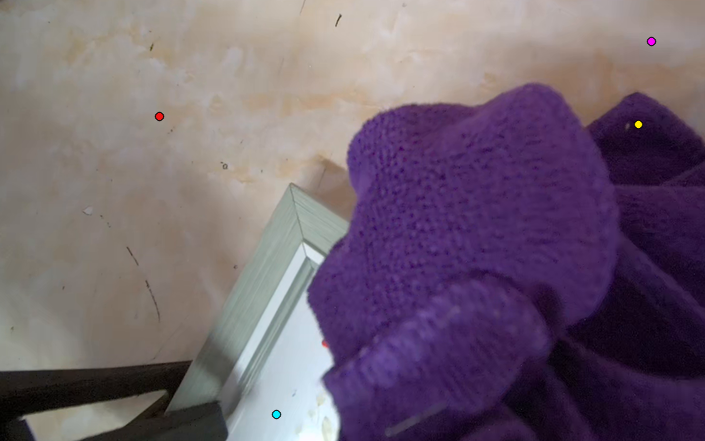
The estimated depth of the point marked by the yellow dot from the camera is 10.2 cm.
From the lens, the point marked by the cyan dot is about 15.1 cm away.
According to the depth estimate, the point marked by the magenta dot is 11.8 cm from the camera.
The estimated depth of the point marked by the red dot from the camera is 21.6 cm.
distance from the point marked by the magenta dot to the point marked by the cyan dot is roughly 21.9 cm
